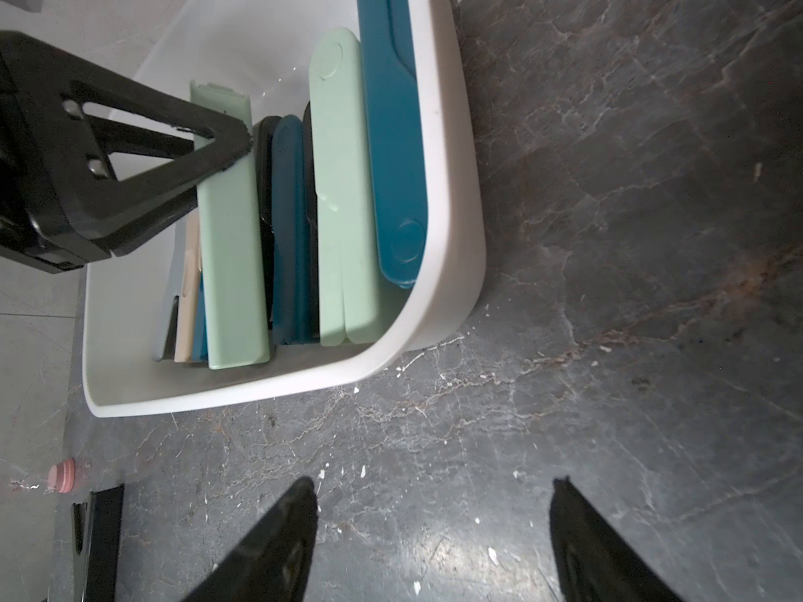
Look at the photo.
Which way should you move, and how far in each direction, so you point directly at the white storage box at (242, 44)? [centimetres] Number only. Positive means left and down. -> (14.2, -13.4)
From where this photo was taken, how far away is the white storage box? [centimetres] Number only. -> 24.1
